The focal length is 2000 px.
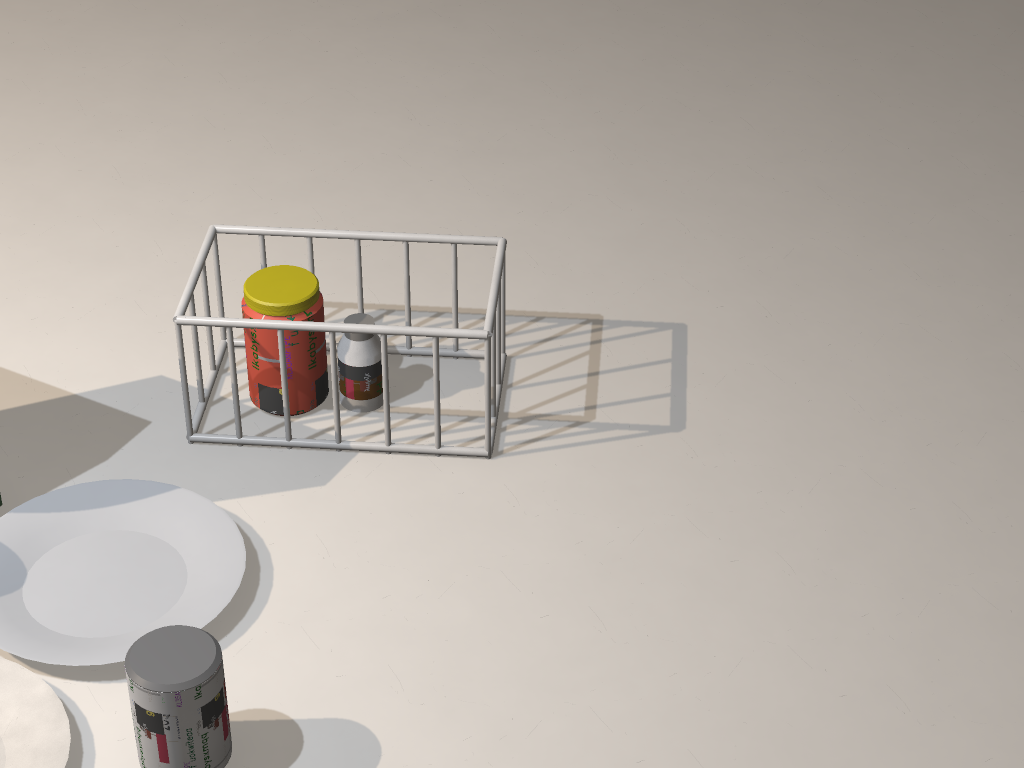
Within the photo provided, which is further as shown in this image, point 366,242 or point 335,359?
point 366,242

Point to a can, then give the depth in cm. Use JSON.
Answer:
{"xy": [179, 699], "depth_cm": 151.1}

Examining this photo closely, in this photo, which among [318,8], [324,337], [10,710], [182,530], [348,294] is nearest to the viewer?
[10,710]

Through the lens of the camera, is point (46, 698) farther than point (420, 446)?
No

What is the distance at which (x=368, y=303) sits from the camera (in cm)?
213.5

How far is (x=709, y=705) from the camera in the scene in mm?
1644

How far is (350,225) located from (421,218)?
0.267 ft

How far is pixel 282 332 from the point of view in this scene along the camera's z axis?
1.85m

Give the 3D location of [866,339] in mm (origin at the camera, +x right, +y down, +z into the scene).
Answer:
(369, -46, 2082)

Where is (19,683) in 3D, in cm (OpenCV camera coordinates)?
(-40.4, 24.6, 164.1)

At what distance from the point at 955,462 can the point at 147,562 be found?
30.12 inches

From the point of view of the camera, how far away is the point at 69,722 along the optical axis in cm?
162.6

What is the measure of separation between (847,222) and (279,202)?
0.65 metres

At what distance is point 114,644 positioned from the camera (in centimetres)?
168.7

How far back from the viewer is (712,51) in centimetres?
263.2

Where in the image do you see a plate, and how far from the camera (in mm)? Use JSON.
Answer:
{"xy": [112, 568], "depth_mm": 1776}

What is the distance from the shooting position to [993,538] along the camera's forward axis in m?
1.82

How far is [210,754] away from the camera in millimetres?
1557

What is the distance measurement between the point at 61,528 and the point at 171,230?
0.54 m
